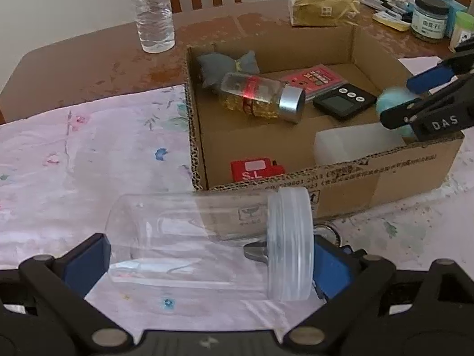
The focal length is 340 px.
Horizontally speaking, is the black timer between the spice bottle located at (251,94) and the left edge of the image?
no
To bring the spice bottle located at (251,94) into the middle of the view after focusing on the black timer, should I tell the operator to pan right or left?
left
